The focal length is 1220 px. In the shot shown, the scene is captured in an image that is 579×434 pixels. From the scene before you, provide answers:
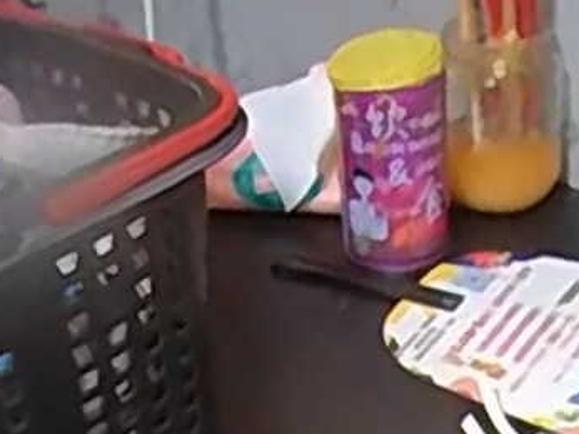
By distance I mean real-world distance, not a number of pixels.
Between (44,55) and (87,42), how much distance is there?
2.8cm

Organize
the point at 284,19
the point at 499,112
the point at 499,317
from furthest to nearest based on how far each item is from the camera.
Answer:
the point at 284,19 → the point at 499,112 → the point at 499,317

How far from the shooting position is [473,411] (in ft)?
2.000

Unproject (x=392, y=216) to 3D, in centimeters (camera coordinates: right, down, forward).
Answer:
(6.1, 0.0, 73.0)

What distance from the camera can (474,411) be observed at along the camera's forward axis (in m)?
0.609

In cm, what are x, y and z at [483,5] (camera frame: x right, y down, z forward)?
(11.8, -12.9, 75.7)

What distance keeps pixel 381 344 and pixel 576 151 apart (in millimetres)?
223

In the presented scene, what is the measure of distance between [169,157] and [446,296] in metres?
0.255

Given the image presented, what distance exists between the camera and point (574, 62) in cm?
77.9

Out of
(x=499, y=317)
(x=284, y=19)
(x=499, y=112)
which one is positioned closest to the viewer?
(x=499, y=317)

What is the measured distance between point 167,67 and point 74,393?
17.3 cm

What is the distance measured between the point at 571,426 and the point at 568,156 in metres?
0.258

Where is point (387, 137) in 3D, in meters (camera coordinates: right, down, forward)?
(0.056, -0.045, 0.702)

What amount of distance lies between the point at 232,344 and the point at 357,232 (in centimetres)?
10.2

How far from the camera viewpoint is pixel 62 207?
0.467 meters

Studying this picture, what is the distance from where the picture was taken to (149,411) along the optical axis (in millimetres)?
561

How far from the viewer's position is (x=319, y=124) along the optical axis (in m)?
0.803

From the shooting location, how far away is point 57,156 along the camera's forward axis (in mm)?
539

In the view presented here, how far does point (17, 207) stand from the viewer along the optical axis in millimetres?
453

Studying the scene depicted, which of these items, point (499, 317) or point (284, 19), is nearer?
point (499, 317)

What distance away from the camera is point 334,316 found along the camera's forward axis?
712 mm
